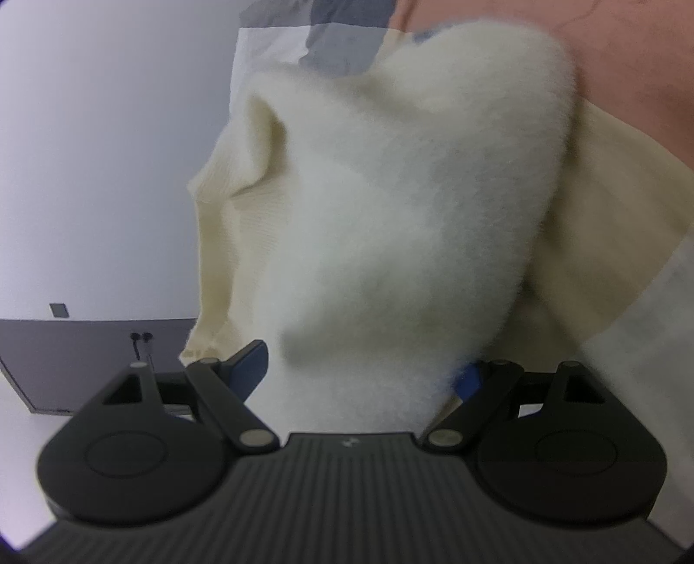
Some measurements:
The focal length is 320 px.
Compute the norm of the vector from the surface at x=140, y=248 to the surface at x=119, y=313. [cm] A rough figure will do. 39 centimeters
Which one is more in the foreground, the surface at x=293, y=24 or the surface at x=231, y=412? the surface at x=231, y=412
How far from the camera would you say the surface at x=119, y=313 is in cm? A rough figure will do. 117 centimeters
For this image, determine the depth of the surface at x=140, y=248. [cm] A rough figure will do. 104 centimeters
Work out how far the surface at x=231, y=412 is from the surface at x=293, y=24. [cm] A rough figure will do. 40 centimeters
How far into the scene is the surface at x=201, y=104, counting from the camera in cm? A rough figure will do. 83 centimeters
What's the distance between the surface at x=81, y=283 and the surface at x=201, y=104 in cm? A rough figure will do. 88 centimeters
